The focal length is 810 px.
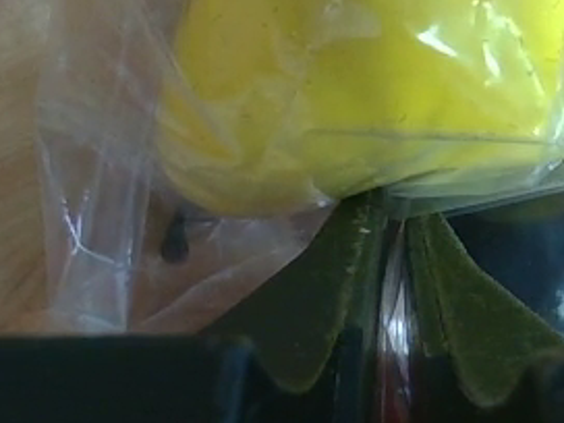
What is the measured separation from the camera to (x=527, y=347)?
0.08 m

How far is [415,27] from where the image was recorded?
0.10 m

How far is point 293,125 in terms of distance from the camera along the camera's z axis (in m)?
0.11

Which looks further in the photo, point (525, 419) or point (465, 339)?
point (465, 339)

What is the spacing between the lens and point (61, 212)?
0.14 m

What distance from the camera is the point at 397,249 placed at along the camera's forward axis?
0.397 feet

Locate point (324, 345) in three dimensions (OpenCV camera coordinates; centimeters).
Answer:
(0.4, 1.3, 8.0)

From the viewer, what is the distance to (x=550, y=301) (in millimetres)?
141

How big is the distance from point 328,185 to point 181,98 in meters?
0.03

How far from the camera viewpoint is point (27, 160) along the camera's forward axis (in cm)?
13.2

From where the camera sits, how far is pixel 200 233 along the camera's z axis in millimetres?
152

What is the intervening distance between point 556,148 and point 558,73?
13 mm

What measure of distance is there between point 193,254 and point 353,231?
0.142 ft

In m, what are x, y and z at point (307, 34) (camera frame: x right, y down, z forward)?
(0.003, -0.024, 0.107)

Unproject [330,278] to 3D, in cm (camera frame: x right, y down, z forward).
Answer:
(0.6, 0.8, 10.0)

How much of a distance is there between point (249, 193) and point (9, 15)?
44 millimetres

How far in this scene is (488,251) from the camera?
5.21 inches

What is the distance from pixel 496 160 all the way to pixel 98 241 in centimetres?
7.0

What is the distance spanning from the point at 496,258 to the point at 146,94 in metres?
0.06
